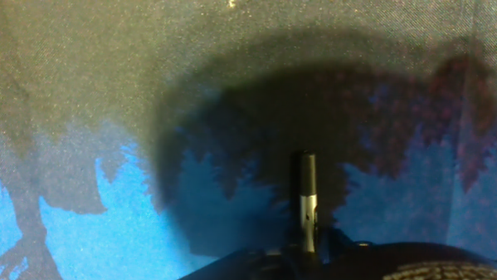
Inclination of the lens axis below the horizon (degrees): 75°
